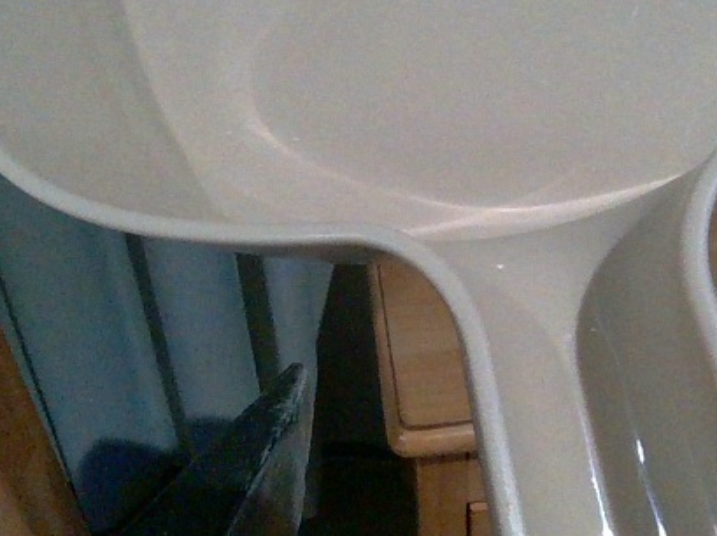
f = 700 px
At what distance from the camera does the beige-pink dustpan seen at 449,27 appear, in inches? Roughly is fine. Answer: About 7 inches.
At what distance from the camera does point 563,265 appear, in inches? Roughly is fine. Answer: About 4 inches.
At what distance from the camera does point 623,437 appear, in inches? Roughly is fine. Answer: About 3 inches.
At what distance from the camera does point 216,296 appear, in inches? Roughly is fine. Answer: About 32 inches.
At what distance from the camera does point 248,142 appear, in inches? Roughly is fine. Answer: About 7 inches.
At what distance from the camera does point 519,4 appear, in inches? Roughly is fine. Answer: About 7 inches.
